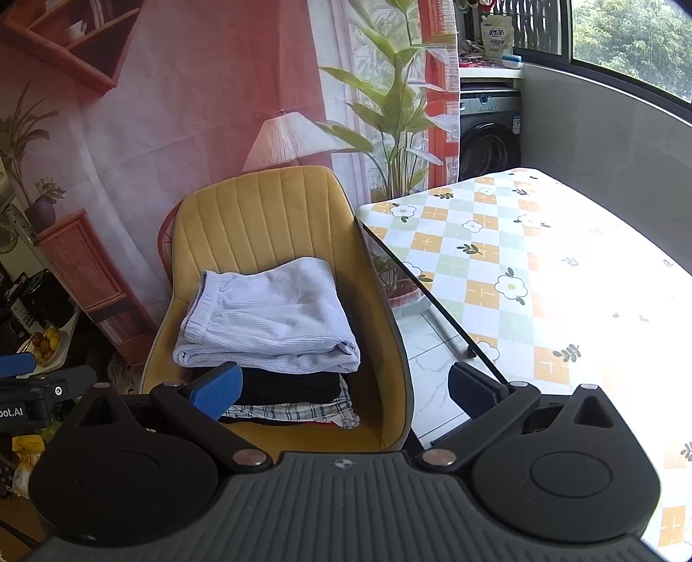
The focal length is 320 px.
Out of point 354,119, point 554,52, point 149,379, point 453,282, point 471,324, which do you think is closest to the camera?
point 471,324

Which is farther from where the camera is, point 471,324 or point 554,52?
point 554,52

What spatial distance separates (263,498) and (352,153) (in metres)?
0.809

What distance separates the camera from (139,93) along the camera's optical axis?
0.501 meters

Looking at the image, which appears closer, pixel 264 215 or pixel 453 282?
pixel 453 282

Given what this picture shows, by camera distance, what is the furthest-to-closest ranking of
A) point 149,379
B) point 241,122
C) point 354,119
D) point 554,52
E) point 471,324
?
point 554,52
point 354,119
point 241,122
point 149,379
point 471,324

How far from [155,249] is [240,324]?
0.417m

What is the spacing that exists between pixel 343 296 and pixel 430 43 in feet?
2.191

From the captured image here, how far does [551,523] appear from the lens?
0.107 ft

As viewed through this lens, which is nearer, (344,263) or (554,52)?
(344,263)

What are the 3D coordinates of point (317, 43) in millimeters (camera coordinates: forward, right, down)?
(563, -57, -532)

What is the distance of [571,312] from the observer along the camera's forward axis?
1.323ft

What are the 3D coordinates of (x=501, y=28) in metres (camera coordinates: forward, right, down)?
(1.146, 0.839, -1.361)

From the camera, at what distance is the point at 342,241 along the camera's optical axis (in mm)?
692

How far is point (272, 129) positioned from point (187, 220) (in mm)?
288

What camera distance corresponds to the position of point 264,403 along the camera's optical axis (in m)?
0.561

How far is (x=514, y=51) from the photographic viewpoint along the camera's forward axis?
119.1 cm

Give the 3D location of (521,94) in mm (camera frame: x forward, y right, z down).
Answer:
(1220, 890, -945)

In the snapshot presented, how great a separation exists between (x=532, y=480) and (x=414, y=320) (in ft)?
4.465

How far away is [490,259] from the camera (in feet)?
1.700

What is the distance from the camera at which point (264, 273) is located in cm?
69.2

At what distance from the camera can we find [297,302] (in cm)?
60.3

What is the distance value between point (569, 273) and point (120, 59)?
3.231ft
